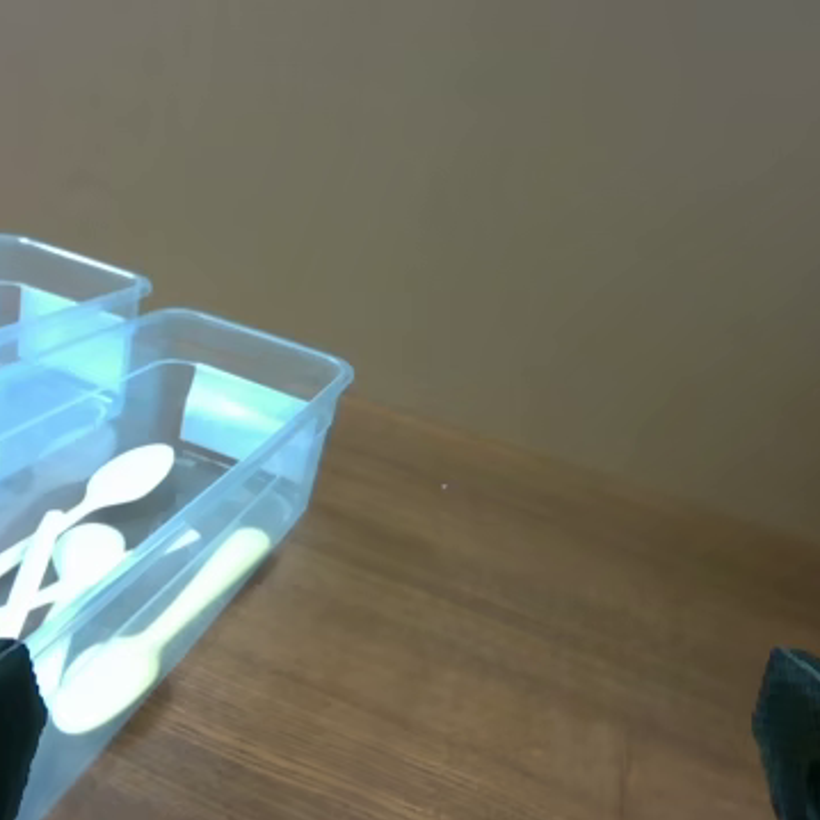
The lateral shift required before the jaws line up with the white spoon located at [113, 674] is 0.10 m left.
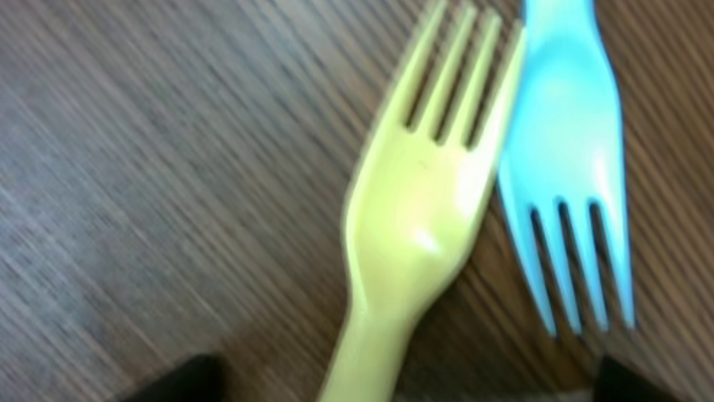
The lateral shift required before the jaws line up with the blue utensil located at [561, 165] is 0.03 m right.
